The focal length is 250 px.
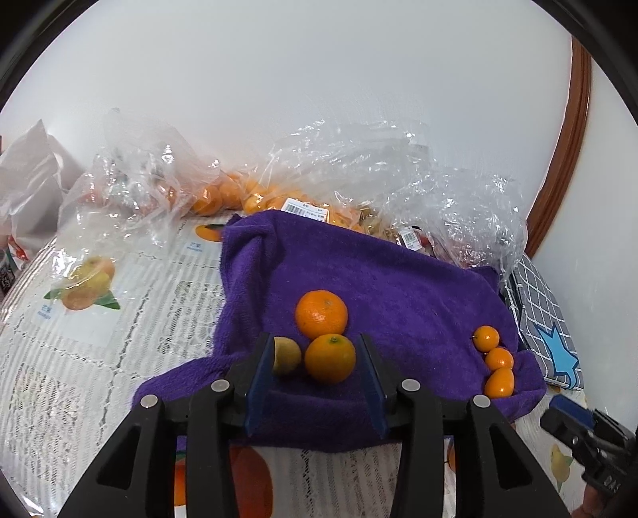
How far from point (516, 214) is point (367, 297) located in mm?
301

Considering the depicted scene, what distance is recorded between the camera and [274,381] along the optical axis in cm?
14.5

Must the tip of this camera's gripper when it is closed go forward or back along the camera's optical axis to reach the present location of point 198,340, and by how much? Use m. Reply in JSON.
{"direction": "forward", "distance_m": 0.026}

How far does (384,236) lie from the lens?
0.322m

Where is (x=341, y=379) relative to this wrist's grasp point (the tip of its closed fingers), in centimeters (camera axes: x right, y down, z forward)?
(1.7, 3.2, 1.8)

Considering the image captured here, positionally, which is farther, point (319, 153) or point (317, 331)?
point (319, 153)

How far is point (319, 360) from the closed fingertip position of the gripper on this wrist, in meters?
0.021

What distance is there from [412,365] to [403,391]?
0.133 m

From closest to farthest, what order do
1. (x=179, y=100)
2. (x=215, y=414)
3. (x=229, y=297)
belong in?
(x=215, y=414) < (x=229, y=297) < (x=179, y=100)

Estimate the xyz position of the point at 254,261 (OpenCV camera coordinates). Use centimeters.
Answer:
(-4.8, -1.1, 19.1)

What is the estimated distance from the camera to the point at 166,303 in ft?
0.553

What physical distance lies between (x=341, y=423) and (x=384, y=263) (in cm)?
21.5

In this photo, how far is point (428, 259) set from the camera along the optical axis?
0.981ft

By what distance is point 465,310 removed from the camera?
0.290 metres

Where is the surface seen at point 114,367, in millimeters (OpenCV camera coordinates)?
(-132, 60, 112)

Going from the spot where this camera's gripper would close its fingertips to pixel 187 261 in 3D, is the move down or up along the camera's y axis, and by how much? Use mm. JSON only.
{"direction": "up", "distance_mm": 49}

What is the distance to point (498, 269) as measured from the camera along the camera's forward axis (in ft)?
1.109

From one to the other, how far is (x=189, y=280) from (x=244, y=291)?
0.239 ft

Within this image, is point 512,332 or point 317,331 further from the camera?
point 512,332

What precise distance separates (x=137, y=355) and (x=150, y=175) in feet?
0.602

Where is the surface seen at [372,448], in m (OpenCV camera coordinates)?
(0.037, 0.113, 0.129)

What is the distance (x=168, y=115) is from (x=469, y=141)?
55.7cm

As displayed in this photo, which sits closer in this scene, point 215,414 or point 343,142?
point 215,414

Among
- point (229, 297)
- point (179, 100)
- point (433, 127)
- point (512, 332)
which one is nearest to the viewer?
point (229, 297)

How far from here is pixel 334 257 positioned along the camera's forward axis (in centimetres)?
27.8

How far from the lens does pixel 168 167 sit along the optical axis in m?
0.168

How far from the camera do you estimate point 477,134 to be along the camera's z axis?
0.358 meters
